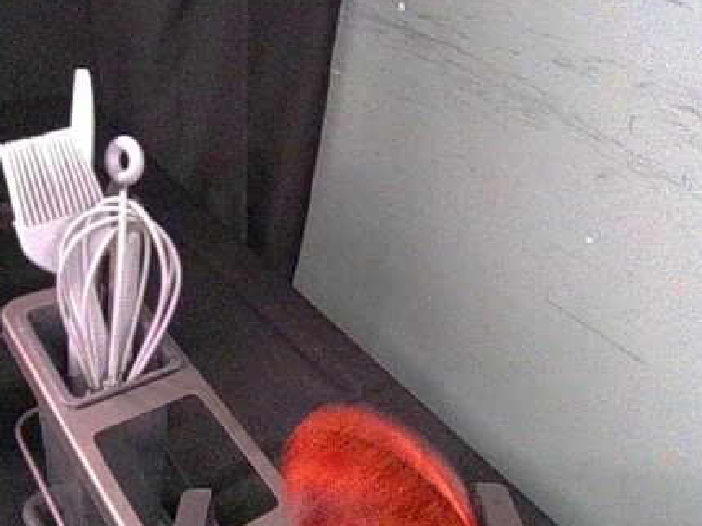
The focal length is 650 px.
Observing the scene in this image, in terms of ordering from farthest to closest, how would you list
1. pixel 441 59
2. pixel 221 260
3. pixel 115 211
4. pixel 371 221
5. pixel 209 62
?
pixel 371 221
pixel 209 62
pixel 441 59
pixel 221 260
pixel 115 211

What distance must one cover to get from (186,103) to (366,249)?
0.327 meters

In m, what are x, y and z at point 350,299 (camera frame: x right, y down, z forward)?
(-0.003, 0.058, 1.019)

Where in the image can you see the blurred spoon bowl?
[384,523]

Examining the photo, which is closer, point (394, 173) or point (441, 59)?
point (441, 59)

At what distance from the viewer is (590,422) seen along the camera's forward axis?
0.765 m

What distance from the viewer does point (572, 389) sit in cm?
77.0

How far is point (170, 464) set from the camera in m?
0.239

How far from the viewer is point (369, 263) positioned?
95.6cm

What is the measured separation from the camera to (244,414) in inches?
18.33

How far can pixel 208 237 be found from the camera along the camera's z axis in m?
0.633

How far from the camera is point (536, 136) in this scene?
708 millimetres

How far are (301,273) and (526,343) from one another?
425 millimetres

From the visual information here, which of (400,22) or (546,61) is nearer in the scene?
(546,61)

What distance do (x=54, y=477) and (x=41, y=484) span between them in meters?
0.023

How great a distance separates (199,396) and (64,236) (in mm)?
84

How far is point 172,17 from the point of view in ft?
2.604

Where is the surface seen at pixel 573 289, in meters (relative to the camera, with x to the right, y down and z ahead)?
(0.244, 0.030, 0.729)
